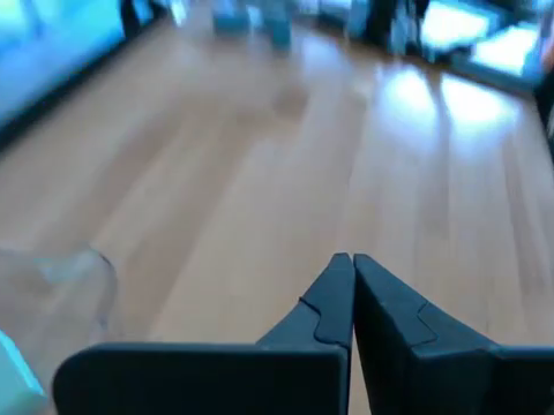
Based on this photo, what's the distance between point (118, 123) and point (206, 203)? [centimetres] Reply in plain English.
It's about 17.2 cm.

What's the z-distance of point (20, 219) from the camera? [centimetres] Reply in plain English.
39.4 cm, roughly.

What distance is point (180, 151) from the camera at? [centimetres] Reply in plain English.
Estimated at 48.5 cm.

